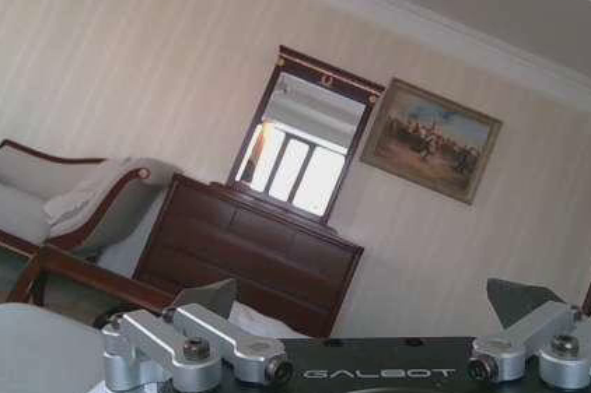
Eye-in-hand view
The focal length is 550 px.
Question: Give me the width of the gilt-framed painting near (432,141), please. Reply in plain English.
Answer: I'd say 0.81m.

Question: Camera distance of the gilt-framed painting near (432,141)? Reply in plain English.
Answer: 3.73m from the camera.

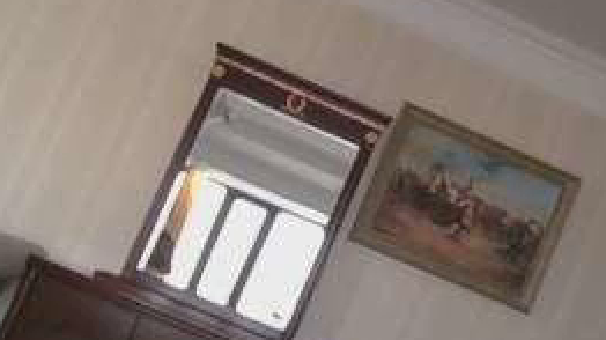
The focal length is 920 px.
Question: Give me the width of the painting near (459,204), please. Reply in plain English.
Answer: I'd say 0.79m.

Question: Camera distance of the painting near (459,204)? Reply in plain English.
Answer: 3.76m from the camera.

